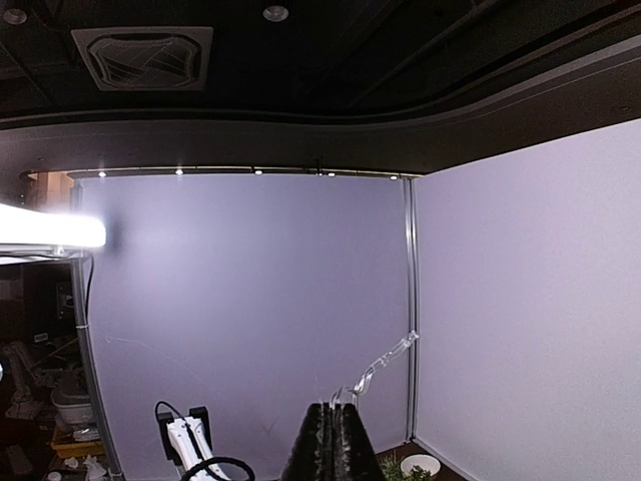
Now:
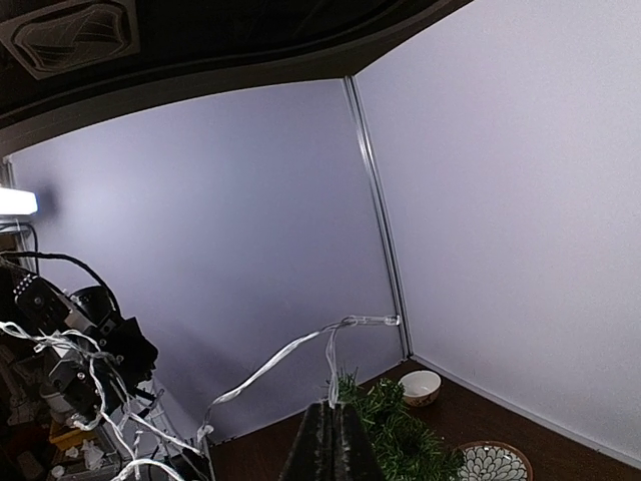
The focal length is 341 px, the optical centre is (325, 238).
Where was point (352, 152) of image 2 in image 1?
[398, 248]
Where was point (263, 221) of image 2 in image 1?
[309, 299]
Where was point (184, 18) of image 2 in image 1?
[252, 68]
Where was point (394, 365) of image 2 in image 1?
[397, 444]
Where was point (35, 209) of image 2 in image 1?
[104, 243]
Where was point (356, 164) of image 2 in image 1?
[399, 260]
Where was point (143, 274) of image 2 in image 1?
[190, 323]
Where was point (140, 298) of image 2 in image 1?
[182, 344]
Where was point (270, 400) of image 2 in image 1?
[279, 457]
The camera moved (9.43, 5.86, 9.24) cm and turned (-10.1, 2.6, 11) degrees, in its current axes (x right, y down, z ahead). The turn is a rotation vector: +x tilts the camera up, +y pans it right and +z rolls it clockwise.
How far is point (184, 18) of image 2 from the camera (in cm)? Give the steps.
In image 1: (252, 68)
Lens distortion: too large to triangulate
Depth by eye ≈ 207.5 cm
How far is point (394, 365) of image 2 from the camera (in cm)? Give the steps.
In image 1: (397, 444)
Lens distortion: too large to triangulate
Depth by eye ≈ 111.6 cm
